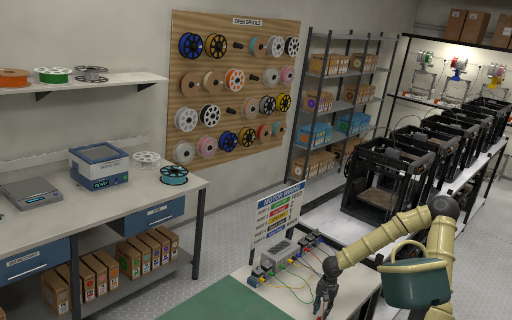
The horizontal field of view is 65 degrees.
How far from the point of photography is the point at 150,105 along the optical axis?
3.11 m

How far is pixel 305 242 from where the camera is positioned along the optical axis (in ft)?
7.02

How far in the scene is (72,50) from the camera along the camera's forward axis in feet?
8.26

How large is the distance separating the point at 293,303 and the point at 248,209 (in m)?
2.54

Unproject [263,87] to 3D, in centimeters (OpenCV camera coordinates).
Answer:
(7.6, -73.9, 409.6)

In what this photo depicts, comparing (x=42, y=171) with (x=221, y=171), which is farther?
(x=221, y=171)

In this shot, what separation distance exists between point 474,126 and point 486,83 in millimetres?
3486

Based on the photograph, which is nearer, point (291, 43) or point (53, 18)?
point (53, 18)

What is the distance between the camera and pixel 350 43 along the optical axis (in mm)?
5224

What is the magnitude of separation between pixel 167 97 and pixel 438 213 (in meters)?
2.32

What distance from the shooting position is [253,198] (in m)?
4.59

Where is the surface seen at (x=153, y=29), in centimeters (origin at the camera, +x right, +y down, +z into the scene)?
(-74.3, -94.6, 291.1)

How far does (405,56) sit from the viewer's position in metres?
6.44

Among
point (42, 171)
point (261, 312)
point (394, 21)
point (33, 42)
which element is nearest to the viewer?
point (261, 312)

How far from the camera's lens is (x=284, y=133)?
14.940 feet

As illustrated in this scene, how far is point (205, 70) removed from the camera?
3408mm

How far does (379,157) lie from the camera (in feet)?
7.66

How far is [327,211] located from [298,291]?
783 millimetres

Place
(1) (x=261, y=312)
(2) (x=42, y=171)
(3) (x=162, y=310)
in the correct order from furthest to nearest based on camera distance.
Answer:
(3) (x=162, y=310), (2) (x=42, y=171), (1) (x=261, y=312)

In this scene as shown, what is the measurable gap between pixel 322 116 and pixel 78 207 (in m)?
3.62

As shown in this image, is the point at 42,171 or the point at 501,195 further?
the point at 501,195

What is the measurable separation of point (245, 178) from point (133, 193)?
77.21 inches

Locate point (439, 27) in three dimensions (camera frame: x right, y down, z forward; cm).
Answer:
(294.3, -212.5, 644.2)
